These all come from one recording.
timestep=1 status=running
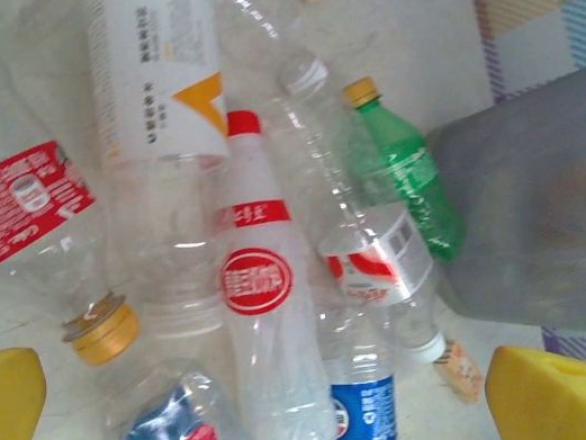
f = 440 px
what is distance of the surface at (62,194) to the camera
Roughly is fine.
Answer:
about 17 centimeters
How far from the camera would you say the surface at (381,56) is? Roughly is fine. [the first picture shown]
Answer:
about 44 centimeters
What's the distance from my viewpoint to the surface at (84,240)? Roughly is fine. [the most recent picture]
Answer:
about 18 centimeters
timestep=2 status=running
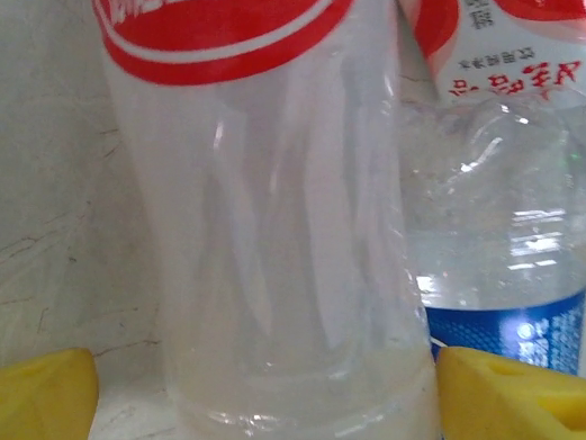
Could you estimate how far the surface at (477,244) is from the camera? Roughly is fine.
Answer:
about 10 centimeters
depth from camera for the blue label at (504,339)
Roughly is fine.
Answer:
about 10 centimeters
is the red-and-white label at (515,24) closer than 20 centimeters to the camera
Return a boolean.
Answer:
true
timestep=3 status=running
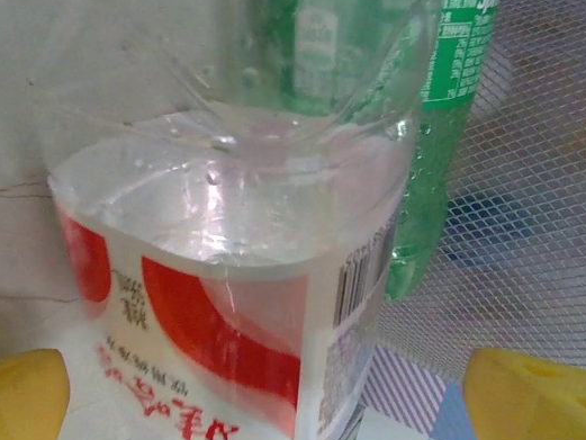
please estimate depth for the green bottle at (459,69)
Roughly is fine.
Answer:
about 11 centimeters
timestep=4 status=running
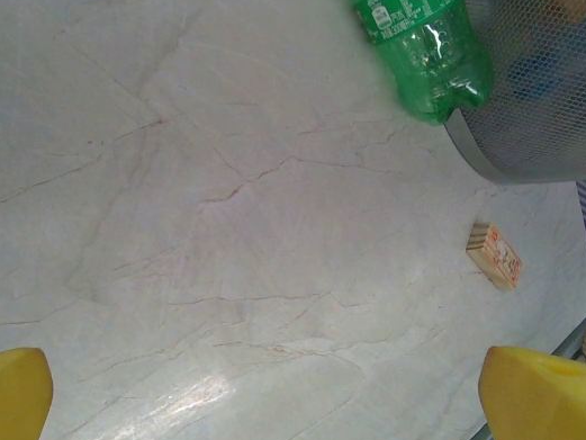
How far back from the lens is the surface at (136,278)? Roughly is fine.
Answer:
about 20 centimeters
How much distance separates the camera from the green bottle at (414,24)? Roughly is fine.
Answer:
about 27 centimeters
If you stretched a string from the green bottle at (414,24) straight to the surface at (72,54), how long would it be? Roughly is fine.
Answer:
about 20 centimeters
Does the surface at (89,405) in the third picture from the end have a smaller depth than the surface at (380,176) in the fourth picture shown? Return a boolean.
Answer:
true
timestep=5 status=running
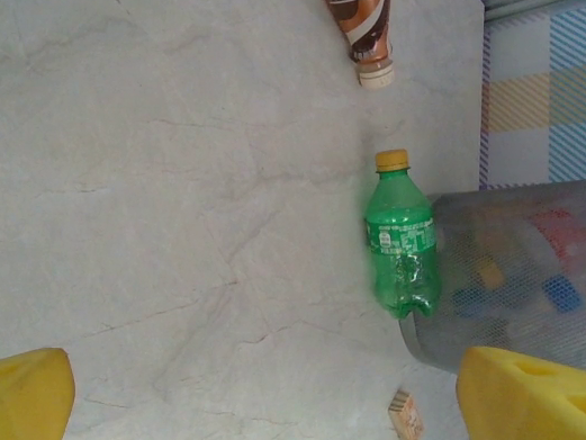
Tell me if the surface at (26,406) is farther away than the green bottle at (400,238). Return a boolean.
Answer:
false
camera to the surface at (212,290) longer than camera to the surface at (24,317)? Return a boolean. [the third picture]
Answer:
false
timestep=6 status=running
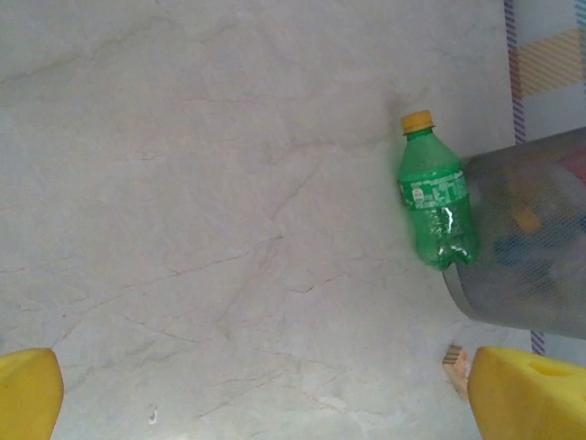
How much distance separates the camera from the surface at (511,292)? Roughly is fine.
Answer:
about 47 centimeters
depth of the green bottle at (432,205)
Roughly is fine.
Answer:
about 44 centimeters
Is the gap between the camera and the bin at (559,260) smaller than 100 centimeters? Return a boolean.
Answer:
true
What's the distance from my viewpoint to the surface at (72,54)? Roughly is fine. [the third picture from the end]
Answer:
about 19 centimeters
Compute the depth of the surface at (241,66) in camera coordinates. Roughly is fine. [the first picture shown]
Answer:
about 31 centimeters
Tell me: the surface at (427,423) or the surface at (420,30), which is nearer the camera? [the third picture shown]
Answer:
the surface at (420,30)
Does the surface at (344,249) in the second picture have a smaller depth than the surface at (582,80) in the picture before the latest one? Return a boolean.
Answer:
true
